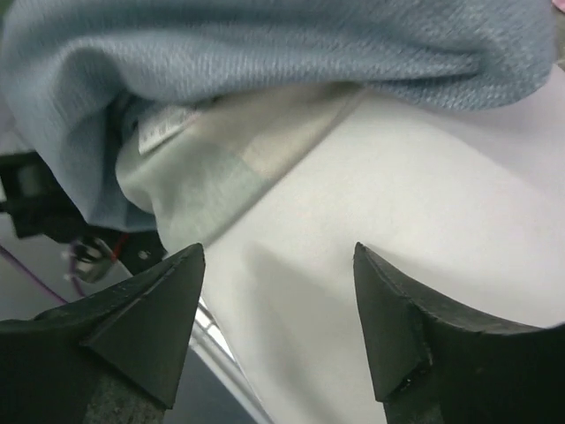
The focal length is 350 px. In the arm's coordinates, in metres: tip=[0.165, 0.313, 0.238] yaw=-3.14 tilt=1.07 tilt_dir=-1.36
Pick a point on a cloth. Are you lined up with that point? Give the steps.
Cloth: at (75, 53)
Where the gripper would land, going straight down: (302, 255)
Offset right in the picture ≈ -0.066 m
Offset up in the picture ≈ 0.078 m
Picture right, in the arm's axes = (cos(yaw), sin(yaw)) = (cos(-3.14), sin(-3.14)) = (-1.000, -0.002)
Picture up, in the arm's axes = (-sin(yaw), cos(yaw)) = (0.002, -1.000)
Move = offset right × picture right + offset up × picture up = -0.066 × (-1.000, -0.002) + 0.078 × (0.002, -1.000) = (0.066, -0.078) m
Goal = tip + move = (0.165, 0.313) + (0.066, -0.078) = (0.231, 0.235) m
Distance to move = √(0.066² + (-0.078)²) = 0.102 m
Lined up (within 0.02 m)? 0.102 ≥ 0.02, so no
